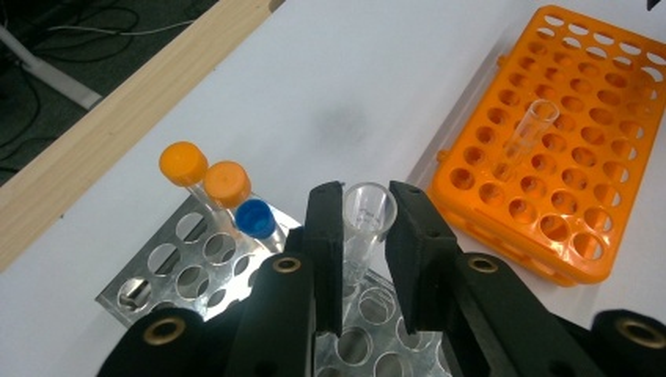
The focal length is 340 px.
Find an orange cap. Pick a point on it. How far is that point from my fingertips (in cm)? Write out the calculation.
Where the fingertips would meet: at (361, 211), depth ≈ 11.4 cm
Orange cap: at (184, 162), depth ≈ 16.6 cm
Ahead = object depth − fingertip depth = 16.6 − 11.4 = 5.2 cm
Right of the fingertips ≈ -8.2 cm
Down from the fingertips ≈ -2.0 cm
Total distance = √(ahead² + right² + down²) = √(5.2² + (-8.2)² + (-2.0)²) = 9.9 cm
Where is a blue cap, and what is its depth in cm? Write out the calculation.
Location: (255, 220)
Opposite edges: (236, 219), (274, 219)
Size in pixels = 274 − 236 = 38 px
True size ≈ 1.7 cm
Depth = focal length × true size / size in pixels = 340 × 1.7 / 38 = 15.2 cm
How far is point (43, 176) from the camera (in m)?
0.338
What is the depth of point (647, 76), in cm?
28.9
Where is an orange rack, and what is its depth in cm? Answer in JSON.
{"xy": [548, 215], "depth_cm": 23.1}
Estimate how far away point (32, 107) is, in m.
1.234
